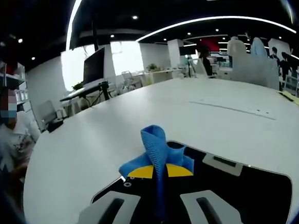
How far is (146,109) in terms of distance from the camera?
0.350m

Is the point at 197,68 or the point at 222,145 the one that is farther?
the point at 197,68

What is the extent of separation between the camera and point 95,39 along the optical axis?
649mm

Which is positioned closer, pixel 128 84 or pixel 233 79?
pixel 233 79

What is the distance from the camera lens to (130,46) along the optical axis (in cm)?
465.4

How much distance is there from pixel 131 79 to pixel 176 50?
3.338m

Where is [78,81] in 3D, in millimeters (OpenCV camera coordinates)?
(-2803, -1251, 3494)

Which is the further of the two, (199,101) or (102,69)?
(102,69)

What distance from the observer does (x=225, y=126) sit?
0.184 m

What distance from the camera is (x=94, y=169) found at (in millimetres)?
145

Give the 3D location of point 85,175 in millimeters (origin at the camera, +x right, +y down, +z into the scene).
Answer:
(-106, 100, 133)

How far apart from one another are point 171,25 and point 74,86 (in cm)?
383.3

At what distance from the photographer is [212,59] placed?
7.152 feet

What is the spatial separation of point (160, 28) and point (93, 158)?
4889 mm

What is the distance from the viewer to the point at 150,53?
17.578 ft

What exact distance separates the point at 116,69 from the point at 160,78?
2137mm

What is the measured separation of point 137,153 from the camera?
16.9 centimetres
